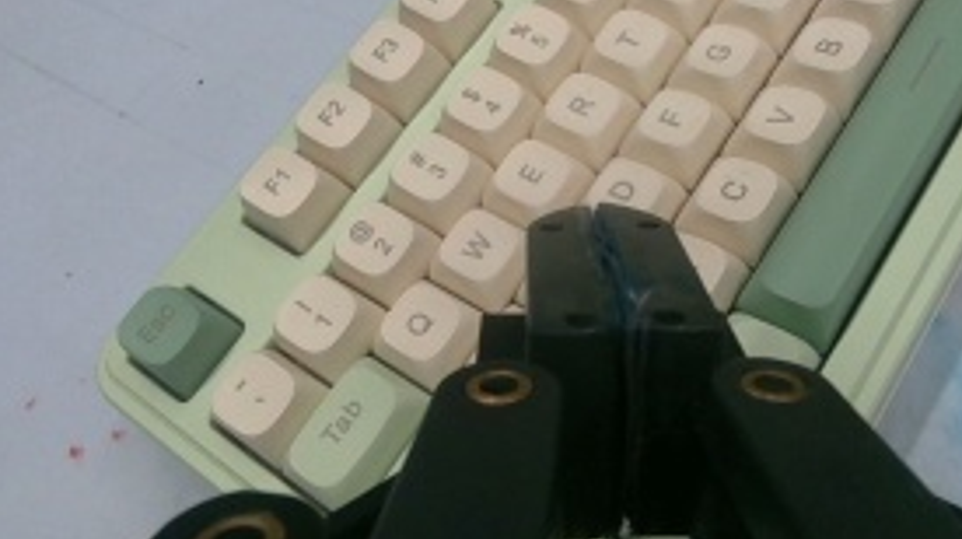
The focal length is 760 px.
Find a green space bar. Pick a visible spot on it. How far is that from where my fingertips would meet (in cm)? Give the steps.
Where the fingertips would meet: at (587, 289), depth ≈ 10.8 cm
Green space bar: at (834, 239), depth ≈ 13.6 cm
Forward = object depth - fingertip depth = 13.6 - 10.8 = 2.8 cm
Right of the fingertips ≈ 4.6 cm
Down from the fingertips ≈ -1.0 cm
Total distance = sqrt(forward^2 + right^2 + down^2) = sqrt(2.8^2 + 4.6^2 + (-1.0)^2) = 5.5 cm
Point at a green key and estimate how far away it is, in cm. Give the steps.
Pixel: (173, 334)
Opposite edges: (138, 305), (215, 366)
Apparent span = sqrt((215 - 138)^2 + (366 - 305)^2) = 98 px
Actual span ≈ 1.9 cm
Distance from the camera = focal length * actual span / apparent span = 760 * 1.9 / 98 = 14.7 cm
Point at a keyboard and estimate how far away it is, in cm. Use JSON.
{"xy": [760, 68], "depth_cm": 15.5}
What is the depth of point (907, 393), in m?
0.149
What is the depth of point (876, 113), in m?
0.144
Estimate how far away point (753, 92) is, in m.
0.155
